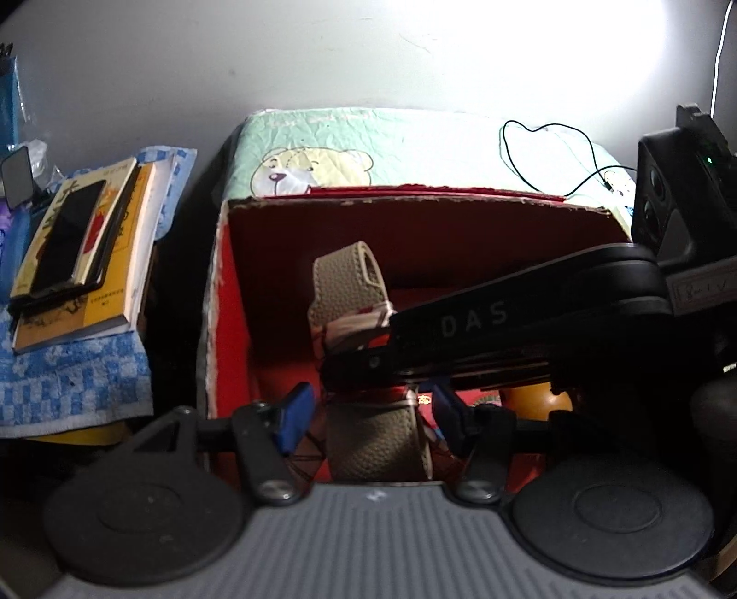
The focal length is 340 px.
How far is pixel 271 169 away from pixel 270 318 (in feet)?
0.734

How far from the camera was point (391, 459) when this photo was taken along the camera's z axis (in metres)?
0.126

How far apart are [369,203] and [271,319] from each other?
12.1 centimetres

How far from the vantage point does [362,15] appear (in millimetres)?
363

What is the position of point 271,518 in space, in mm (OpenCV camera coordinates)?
(-19, 39, 51)

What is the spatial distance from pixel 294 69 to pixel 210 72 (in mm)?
138

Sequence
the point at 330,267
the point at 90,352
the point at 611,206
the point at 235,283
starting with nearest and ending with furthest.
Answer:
the point at 330,267 < the point at 235,283 < the point at 90,352 < the point at 611,206

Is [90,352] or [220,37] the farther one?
[220,37]

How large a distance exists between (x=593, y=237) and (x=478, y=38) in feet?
1.249

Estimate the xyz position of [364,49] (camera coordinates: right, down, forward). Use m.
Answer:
(-0.017, -0.384, 0.409)

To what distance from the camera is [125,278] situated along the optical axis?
0.267m

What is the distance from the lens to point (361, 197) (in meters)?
0.186

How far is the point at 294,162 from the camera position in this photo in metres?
0.394

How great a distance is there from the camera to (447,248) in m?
0.234

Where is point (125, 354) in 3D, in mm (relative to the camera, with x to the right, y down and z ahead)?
(-224, 45, 244)

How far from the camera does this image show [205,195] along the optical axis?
545 millimetres

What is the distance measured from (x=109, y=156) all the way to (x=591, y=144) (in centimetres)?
96.0

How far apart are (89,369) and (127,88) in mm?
456

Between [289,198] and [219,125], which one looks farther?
[219,125]

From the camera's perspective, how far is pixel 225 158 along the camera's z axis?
0.514 metres

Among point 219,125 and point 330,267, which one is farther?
point 219,125

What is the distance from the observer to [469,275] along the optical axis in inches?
10.42

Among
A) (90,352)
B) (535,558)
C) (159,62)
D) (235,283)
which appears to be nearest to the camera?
(535,558)
